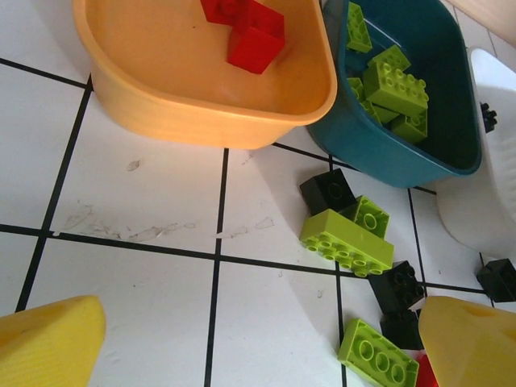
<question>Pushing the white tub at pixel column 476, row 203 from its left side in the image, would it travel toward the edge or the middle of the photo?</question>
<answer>the edge</answer>
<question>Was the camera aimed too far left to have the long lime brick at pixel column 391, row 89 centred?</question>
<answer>yes</answer>
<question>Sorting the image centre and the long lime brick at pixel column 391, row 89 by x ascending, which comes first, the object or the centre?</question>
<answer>the centre</answer>
